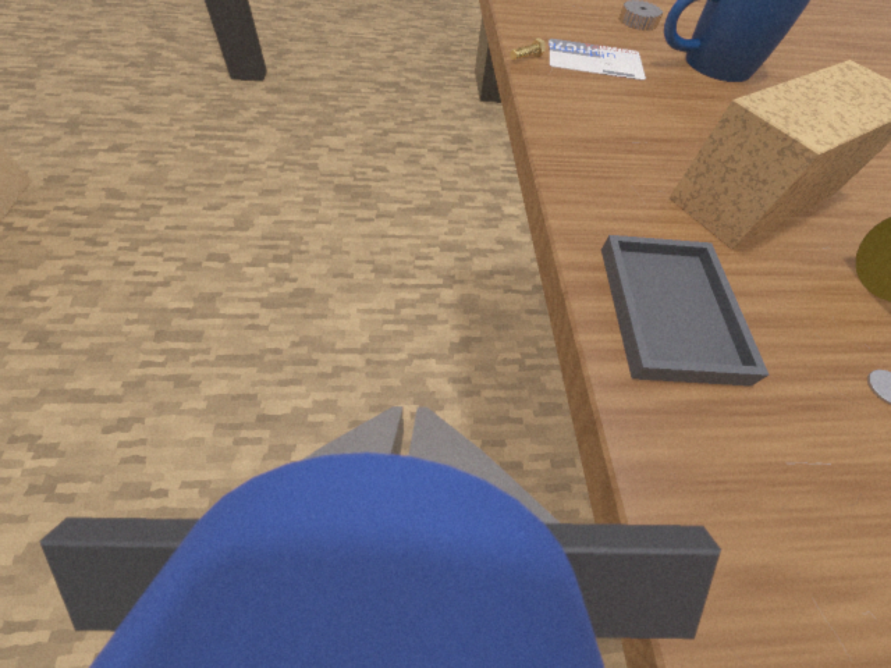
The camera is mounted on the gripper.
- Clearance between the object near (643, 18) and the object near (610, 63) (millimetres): 51
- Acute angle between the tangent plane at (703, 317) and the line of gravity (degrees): 90
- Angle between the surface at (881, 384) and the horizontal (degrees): 1
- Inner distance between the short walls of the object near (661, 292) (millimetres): 78
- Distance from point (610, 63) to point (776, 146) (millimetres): 222
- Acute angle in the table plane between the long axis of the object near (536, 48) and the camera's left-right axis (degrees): 34
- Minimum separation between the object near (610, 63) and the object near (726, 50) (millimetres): 23
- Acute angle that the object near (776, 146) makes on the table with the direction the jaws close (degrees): 32
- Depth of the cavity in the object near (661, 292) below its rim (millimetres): 8
